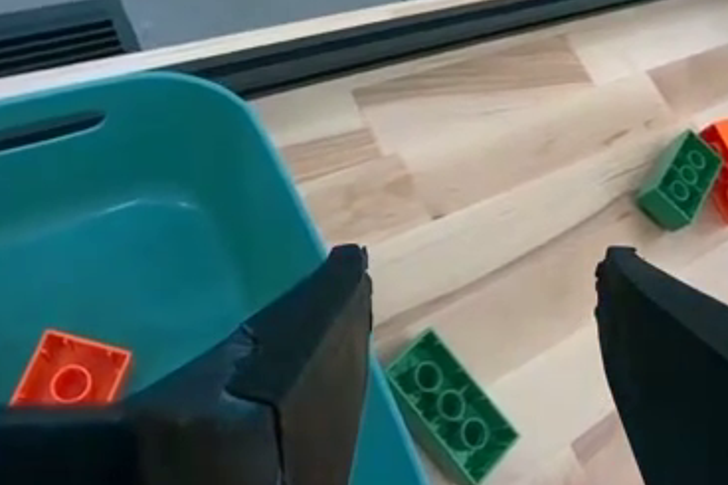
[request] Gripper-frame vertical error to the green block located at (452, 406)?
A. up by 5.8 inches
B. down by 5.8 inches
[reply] B
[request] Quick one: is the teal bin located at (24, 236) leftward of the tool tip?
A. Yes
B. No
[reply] A
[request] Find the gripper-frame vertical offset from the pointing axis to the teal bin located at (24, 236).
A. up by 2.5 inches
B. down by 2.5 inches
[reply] B
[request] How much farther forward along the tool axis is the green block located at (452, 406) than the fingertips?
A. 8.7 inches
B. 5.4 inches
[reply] B
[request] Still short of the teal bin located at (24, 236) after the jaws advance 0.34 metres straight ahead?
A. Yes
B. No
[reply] B
